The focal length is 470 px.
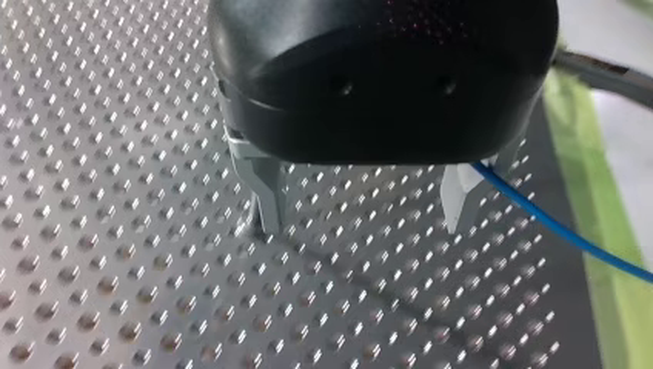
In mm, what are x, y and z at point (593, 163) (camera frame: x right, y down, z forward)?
(223, -30, 400)

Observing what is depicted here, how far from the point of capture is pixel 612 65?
1.719 feet

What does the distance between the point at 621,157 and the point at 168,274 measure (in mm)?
389

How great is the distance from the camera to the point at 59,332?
219mm

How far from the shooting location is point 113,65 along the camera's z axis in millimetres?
337

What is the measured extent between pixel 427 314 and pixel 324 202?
95 mm

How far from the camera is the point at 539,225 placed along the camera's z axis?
1.109ft

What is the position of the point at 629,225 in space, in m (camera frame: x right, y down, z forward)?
(0.229, 0.020, 0.362)

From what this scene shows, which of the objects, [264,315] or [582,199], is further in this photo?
[582,199]

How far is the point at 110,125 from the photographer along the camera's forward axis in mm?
303

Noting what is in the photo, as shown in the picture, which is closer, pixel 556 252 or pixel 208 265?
pixel 208 265

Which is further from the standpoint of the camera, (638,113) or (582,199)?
(638,113)

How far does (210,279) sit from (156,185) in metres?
0.071

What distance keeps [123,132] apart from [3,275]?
11.1 cm

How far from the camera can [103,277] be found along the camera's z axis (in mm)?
240

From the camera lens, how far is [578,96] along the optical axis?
1.485ft

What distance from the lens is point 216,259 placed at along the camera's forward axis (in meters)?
0.262

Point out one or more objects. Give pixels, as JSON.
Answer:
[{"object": "blue cable", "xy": [562, 231]}]
